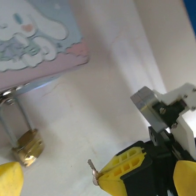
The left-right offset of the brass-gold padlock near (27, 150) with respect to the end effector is 0.06 m left.
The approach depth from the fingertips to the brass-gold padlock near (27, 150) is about 0.06 m.
